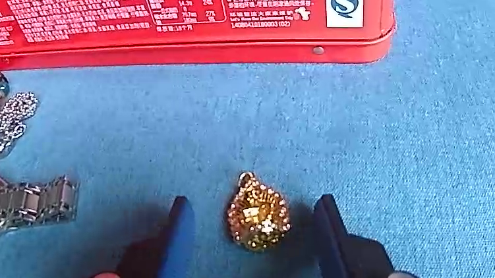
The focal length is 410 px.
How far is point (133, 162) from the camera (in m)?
0.156
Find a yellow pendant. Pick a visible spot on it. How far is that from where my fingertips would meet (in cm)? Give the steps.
Where the fingertips would meet: at (258, 222), depth ~ 12.9 cm
Yellow pendant: at (258, 212), depth ~ 12.7 cm
Forward = object depth - fingertip depth = 12.7 - 12.9 = -0.2 cm
Right of the fingertips ~ 0.0 cm
Down from the fingertips ~ -0.4 cm
Total distance = sqrt(forward**2 + right**2 + down**2) = sqrt((-0.2)**2 + 0.0**2 + (-0.4)**2) = 0.4 cm
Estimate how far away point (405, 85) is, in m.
0.165
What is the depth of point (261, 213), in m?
0.126
